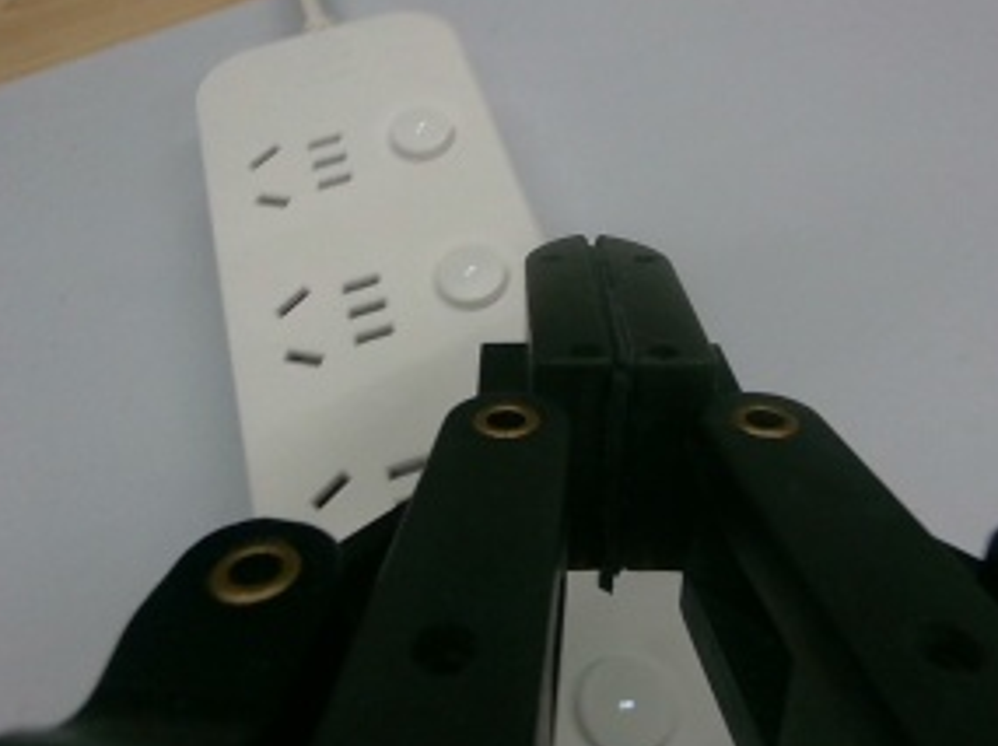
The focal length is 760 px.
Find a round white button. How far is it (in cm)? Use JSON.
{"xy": [625, 698], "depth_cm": 11.4}
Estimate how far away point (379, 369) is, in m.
0.147
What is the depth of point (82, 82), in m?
0.240
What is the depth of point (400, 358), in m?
0.148
